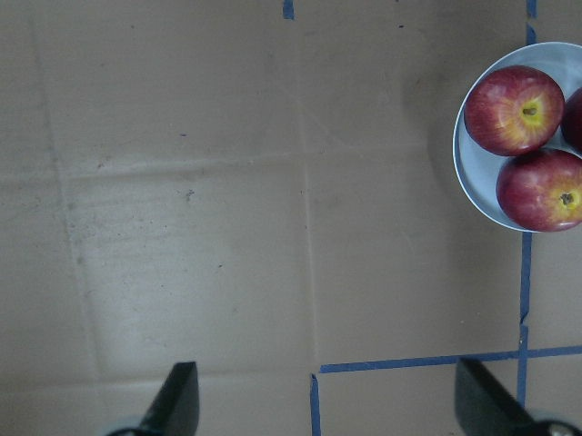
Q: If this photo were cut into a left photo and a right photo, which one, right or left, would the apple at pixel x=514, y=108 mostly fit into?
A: right
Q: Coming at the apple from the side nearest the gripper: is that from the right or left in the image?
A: left
